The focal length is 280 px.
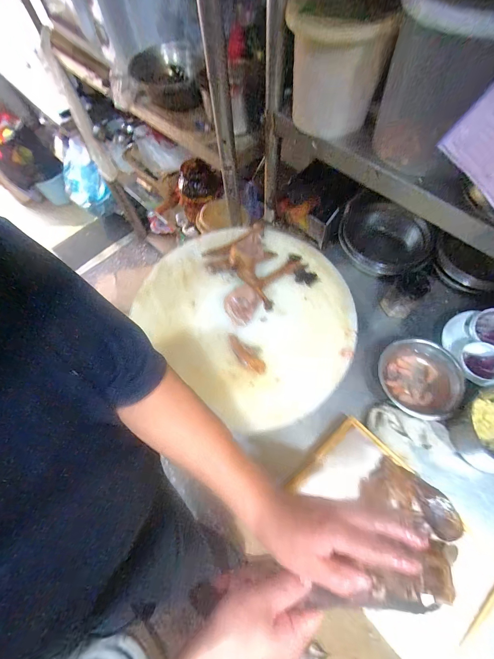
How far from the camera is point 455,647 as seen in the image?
1.394 ft

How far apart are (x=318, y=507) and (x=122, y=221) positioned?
181.0 cm

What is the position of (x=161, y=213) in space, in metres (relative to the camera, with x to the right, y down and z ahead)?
(-0.358, -0.482, 1.164)

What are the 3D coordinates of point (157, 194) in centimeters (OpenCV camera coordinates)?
(-37.0, -55.9, 115.5)

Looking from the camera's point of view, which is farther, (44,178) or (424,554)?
(44,178)

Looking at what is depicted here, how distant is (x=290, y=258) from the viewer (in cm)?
60.8

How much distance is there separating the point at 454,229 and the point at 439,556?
1.538ft

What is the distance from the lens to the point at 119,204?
1.60 meters

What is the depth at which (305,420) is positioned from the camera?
2.039ft

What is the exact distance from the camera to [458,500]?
520 mm

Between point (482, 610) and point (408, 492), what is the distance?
195 millimetres

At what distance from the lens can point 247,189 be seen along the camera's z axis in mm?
1031

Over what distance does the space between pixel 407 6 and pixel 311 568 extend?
685 mm

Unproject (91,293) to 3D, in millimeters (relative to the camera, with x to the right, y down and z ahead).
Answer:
(-166, -38, 297)

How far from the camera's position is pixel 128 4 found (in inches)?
31.00

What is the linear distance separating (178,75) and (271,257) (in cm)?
59.4

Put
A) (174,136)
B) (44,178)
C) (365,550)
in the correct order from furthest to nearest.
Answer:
(44,178), (174,136), (365,550)

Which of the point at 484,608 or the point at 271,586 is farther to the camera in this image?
the point at 484,608

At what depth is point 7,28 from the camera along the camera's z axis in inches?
41.92

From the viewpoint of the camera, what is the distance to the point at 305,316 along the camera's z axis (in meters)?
0.57

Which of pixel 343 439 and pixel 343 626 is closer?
pixel 343 439

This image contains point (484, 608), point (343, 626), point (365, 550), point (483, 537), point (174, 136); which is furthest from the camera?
point (343, 626)

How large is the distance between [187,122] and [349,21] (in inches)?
17.28
